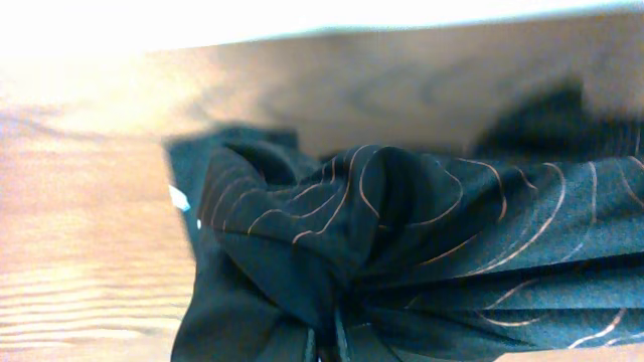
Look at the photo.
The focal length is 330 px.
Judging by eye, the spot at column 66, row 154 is 38.7 centimetres from the camera.
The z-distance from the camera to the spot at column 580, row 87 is 42.8 centimetres.
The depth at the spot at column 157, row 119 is 40.0 centimetres.
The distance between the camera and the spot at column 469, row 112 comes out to 41.6 centimetres.
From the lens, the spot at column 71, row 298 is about 35.7 centimetres away.
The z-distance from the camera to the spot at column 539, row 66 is 43.2 centimetres.
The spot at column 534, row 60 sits 43.3 centimetres from the camera.
